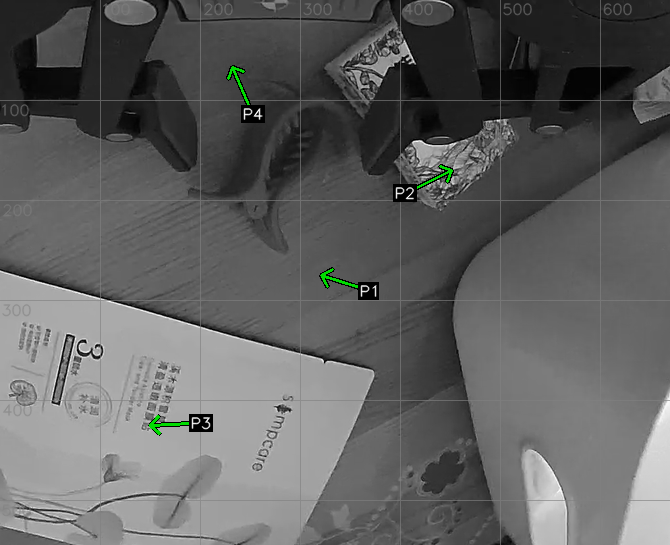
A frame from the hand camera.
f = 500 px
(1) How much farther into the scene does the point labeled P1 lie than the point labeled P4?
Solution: 28 millimeters
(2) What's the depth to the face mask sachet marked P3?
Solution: 178 millimeters
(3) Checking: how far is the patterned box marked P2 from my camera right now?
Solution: 170 millimeters
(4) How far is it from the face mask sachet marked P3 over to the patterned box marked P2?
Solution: 147 millimeters
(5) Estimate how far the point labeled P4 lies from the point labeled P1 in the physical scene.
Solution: 82 millimeters
